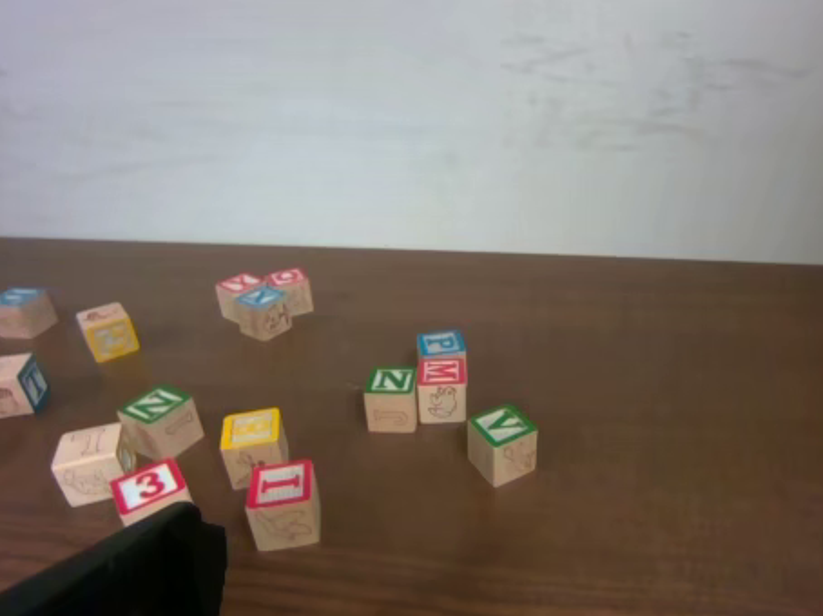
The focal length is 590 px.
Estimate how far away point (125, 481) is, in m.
0.29
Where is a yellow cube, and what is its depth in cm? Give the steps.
Pixel: (107, 327)
Opposite edges: (99, 307), (117, 356)
Apparent span = √((117 - 99)² + (356 - 307)²) = 52 px
Real span ≈ 4.0 cm
Depth = focal length · real span / apparent span = 590 · 4.0 / 52 = 45.4 cm
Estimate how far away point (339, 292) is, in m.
0.55
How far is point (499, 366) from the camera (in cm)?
43.9
